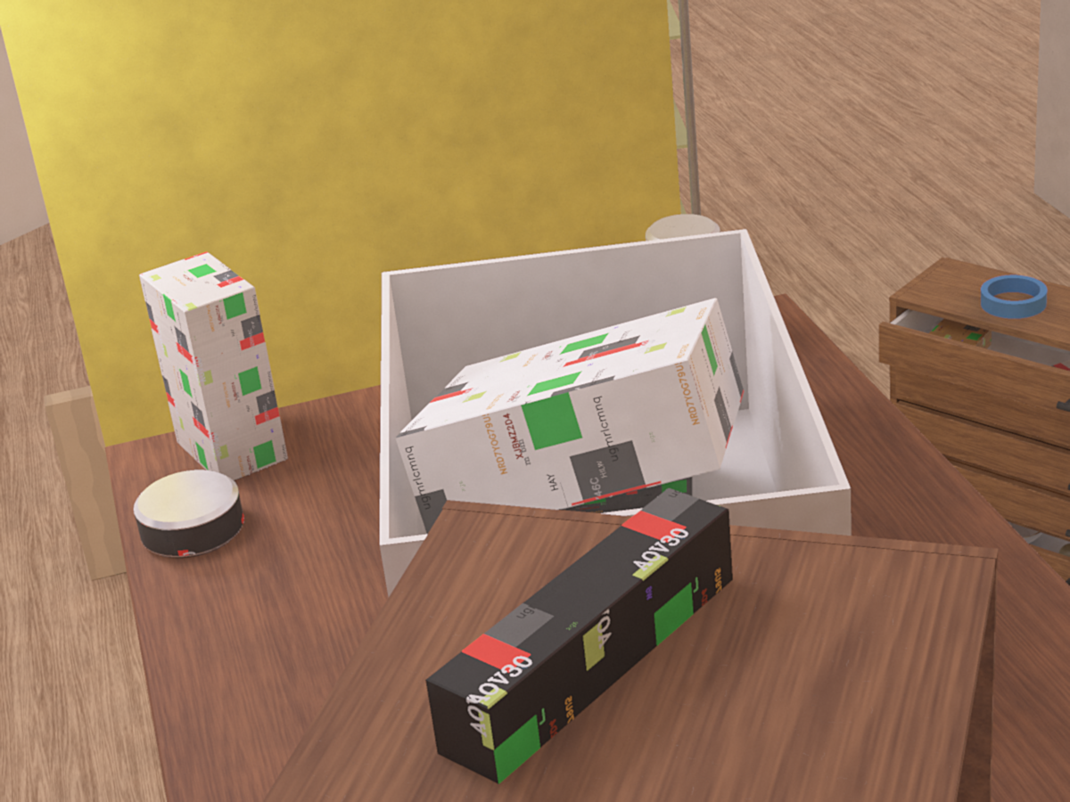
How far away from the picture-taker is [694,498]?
37.46 inches

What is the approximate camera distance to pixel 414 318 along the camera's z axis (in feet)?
5.07

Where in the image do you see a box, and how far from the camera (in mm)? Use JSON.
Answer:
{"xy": [579, 634], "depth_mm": 865}

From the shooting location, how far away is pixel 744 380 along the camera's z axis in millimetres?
1596

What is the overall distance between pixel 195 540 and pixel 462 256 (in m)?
0.66

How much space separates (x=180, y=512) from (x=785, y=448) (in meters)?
0.48

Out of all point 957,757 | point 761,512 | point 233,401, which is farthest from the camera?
point 233,401

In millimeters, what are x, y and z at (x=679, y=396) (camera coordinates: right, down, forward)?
(94, -3, 1218)

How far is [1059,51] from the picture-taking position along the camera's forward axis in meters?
3.85

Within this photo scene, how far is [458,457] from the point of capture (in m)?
1.25

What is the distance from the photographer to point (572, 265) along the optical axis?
5.026 feet

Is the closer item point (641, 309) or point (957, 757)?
point (957, 757)

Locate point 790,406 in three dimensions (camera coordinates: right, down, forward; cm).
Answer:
(18.6, 0.4, 136.4)

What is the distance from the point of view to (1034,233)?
3.93m

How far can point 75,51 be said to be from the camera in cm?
183.7

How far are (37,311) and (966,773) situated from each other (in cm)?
334.2

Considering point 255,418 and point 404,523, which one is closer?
point 404,523

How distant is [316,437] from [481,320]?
20.3 cm
